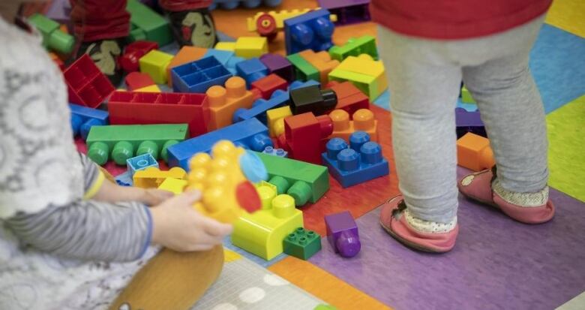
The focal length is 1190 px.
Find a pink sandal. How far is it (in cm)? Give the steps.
Location: (494, 200)
Endpoints: (460, 179), (550, 220)
Size in pixels = √((550 − 460)² + (220 − 179)²) = 99 px
Physical size ≈ 11.4 cm
Distance from the camera = focal length × physical size / size in pixels = 1190 × 11.4 / 99 = 137.0 cm
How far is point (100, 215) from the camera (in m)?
1.10
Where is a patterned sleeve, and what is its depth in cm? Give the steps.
Location: (88, 230)
Endpoints: (5, 223), (151, 232)
Size in pixels = √((151 − 5)² + (232 − 223)²) = 146 px
Physical size ≈ 13.4 cm
Distance from the camera = focal length × physical size / size in pixels = 1190 × 13.4 / 146 = 109.2 cm
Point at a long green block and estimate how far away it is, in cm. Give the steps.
Location: (133, 141)
Endpoints: (88, 146), (187, 134)
Size in pixels = √((187 − 88)² + (146 − 134)²) = 100 px
Physical size ≈ 12.9 cm
Distance from the camera = focal length × physical size / size in pixels = 1190 × 12.9 / 100 = 153.5 cm
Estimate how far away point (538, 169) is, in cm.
133.6
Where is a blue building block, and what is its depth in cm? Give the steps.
Location: (231, 133)
Endpoints: (168, 155), (267, 130)
Size in pixels = √((267 − 168)² + (155 − 130)²) = 102 px
Physical size ≈ 13.0 cm
Distance from the camera = focal length × physical size / size in pixels = 1190 × 13.0 / 102 = 151.7 cm
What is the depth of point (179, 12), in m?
1.78
